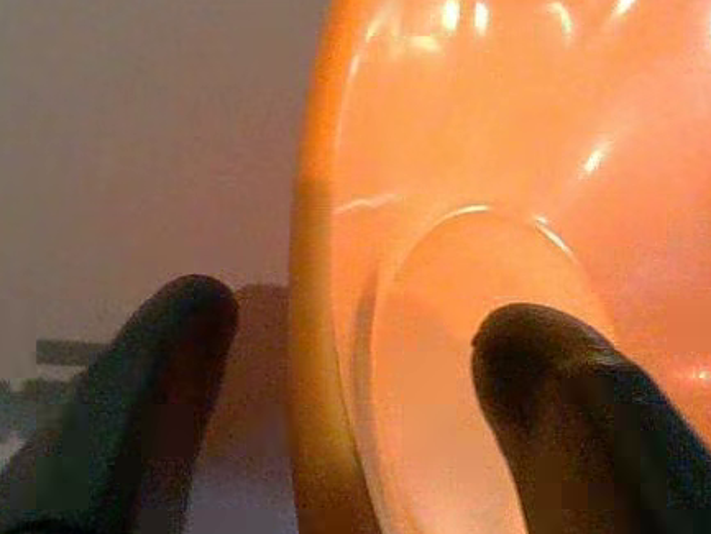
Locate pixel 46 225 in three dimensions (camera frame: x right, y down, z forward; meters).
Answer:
(-0.049, -0.006, 0.101)

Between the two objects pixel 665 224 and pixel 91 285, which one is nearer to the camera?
pixel 91 285

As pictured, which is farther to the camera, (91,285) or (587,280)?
(587,280)

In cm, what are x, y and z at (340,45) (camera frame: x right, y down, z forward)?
(-0.2, -3.1, 9.3)

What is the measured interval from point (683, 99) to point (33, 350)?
0.16 metres

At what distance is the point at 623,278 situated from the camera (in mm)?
188

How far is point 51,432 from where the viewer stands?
0.212ft

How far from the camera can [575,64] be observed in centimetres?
16.1

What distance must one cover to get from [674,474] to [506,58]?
0.352ft

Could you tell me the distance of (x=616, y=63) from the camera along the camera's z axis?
0.544 ft

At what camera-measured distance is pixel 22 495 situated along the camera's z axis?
5.9cm

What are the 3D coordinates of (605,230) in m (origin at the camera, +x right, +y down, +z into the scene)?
(0.067, -0.010, 0.184)

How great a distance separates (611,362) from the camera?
82mm

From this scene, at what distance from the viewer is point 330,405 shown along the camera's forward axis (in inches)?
2.93

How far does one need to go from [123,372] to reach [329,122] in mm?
43

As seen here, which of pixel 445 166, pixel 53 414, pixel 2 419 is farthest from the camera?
pixel 445 166

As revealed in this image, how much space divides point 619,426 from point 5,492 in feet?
0.20

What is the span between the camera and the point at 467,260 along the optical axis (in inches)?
6.37

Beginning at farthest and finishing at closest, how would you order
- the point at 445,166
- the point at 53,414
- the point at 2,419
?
the point at 445,166 → the point at 2,419 → the point at 53,414

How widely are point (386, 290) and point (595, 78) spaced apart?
0.249ft

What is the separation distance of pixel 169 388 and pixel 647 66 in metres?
0.15

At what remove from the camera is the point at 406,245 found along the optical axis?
149 millimetres

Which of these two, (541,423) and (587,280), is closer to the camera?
(541,423)
